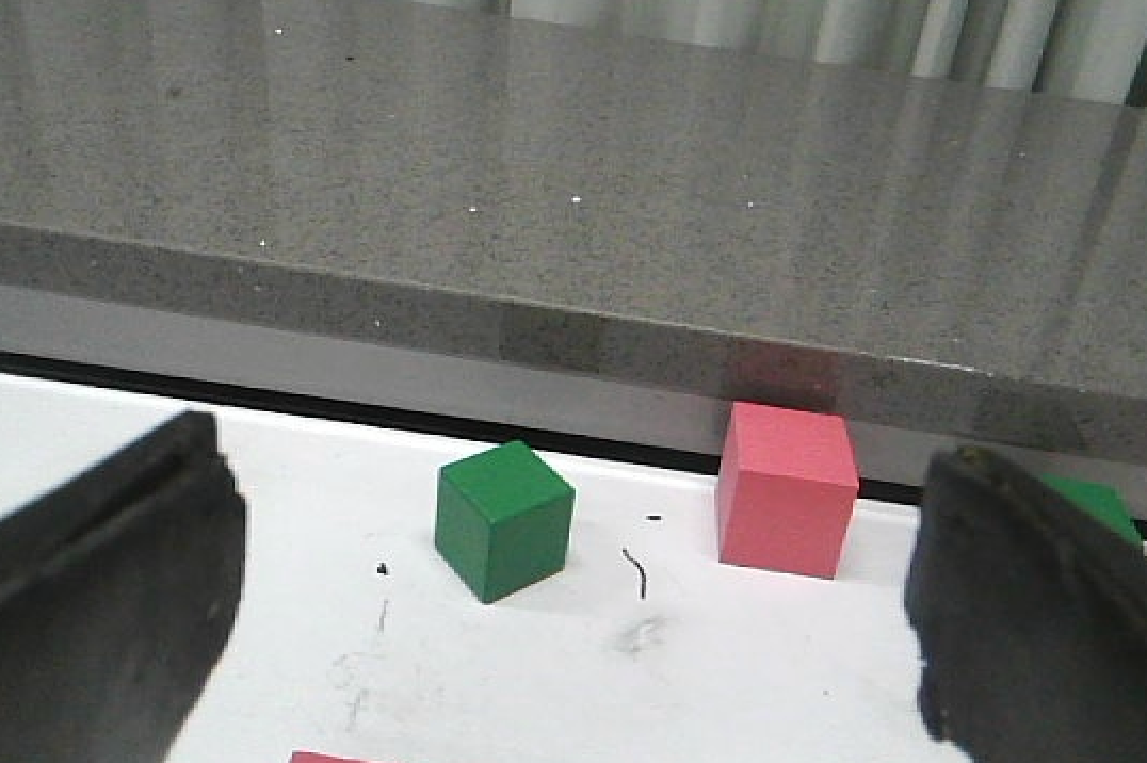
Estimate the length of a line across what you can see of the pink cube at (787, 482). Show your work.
Real size ≈ 8.2 cm
Edge pixels: (774, 570), (799, 412)
Size in pixels = sqrt((799 - 774)^2 + (570 - 412)^2) = 160 px
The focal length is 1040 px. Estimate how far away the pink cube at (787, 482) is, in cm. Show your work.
Distance from the camera = focal length * real size / size in pixels = 1040 * 8.2 / 160 = 53.3 cm
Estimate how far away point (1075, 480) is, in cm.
58.3
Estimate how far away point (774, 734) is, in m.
0.446
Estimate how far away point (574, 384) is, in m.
0.586
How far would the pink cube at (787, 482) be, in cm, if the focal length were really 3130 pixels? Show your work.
Distance from the camera = focal length * real size / size in pixels = 3130 * 8.2 / 160 = 160.4 cm
